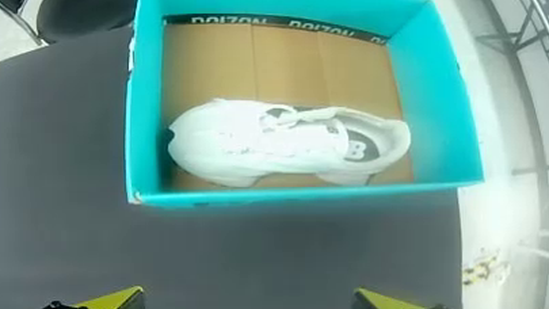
Looking at the shoebox and the white shoe, what sits nearer the lens is the shoebox.
To fit around the white shoe, the fingers should spread 3.0 inches.
In the real scene, the shoebox @ (x=296, y=194) and the white shoe @ (x=289, y=138) are separated by 3.5 inches, point to point.
